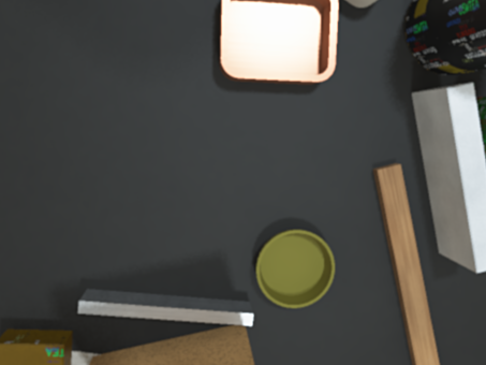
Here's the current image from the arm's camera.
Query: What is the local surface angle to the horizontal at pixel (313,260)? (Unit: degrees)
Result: 0°.
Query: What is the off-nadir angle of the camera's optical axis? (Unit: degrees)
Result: 8°.
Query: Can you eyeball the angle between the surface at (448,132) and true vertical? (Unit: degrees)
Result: 1°.
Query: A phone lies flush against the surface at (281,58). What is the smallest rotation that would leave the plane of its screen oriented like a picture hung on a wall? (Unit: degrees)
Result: 90°.
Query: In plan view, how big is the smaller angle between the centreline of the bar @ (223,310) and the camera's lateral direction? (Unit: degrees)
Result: 7°.
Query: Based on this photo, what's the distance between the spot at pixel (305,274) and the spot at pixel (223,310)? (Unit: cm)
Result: 6 centimetres.
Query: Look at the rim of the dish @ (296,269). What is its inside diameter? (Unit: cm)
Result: 5 centimetres.
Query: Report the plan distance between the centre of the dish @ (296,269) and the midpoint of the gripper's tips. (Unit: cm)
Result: 6 centimetres.
